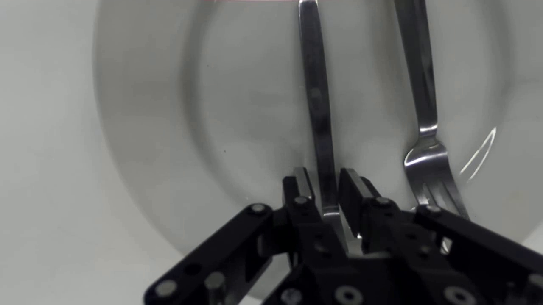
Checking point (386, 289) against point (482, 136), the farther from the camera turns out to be point (482, 136).
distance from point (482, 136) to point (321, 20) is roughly 11 cm
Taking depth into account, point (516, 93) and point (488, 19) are 4 cm apart.
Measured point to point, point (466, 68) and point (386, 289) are 14 cm apart.
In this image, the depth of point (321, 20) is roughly 16 cm.
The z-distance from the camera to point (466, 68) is 16 cm.
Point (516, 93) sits 16 cm from the camera.
